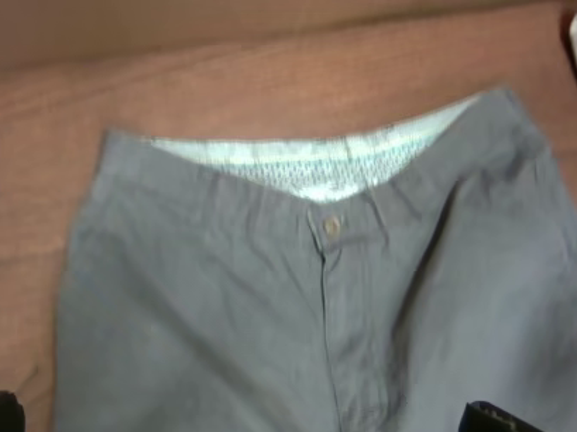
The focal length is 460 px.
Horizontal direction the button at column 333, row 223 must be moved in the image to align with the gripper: left.
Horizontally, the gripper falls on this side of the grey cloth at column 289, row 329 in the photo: left
